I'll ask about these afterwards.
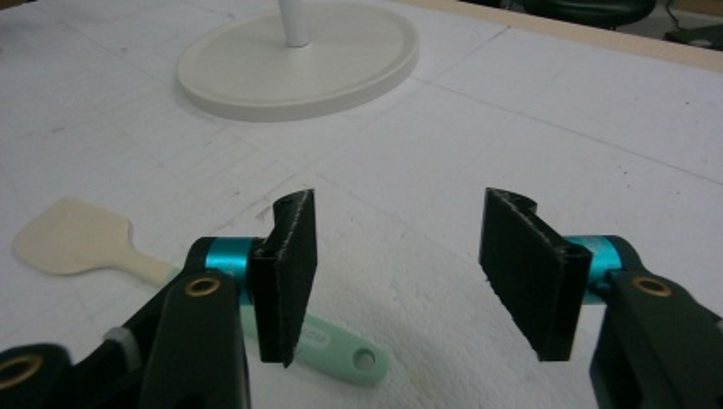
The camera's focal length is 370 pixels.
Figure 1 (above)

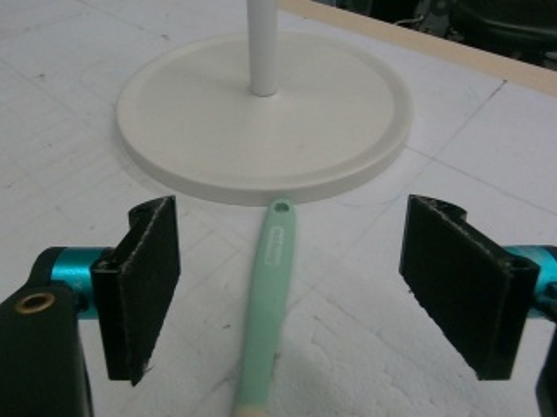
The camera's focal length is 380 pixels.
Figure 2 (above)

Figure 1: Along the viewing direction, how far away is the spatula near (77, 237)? 19.1 cm, roughly.
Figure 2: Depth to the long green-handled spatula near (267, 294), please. That's 16.8 cm.
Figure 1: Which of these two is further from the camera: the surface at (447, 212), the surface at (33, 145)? My answer is the surface at (33, 145).
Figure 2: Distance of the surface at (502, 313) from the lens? Close to 7.2 cm.
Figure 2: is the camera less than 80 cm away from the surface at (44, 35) yep
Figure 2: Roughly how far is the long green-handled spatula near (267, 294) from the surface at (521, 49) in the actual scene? Best guess: 101.2 cm.
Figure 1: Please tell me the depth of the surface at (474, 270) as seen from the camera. It's about 16.0 cm away.
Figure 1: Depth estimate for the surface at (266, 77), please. That's 27.7 cm.
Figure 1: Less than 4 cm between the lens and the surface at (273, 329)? nope
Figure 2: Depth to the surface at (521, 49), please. It's about 90.6 cm away.
